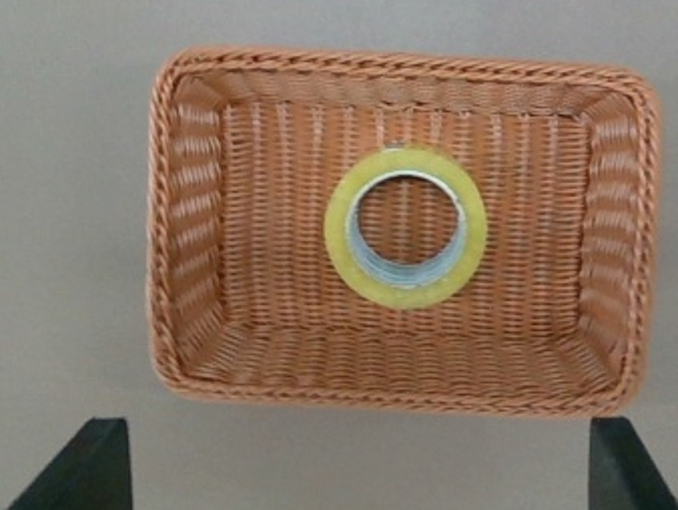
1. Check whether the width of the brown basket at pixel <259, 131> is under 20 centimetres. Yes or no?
No.
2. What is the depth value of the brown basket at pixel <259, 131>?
579 millimetres.
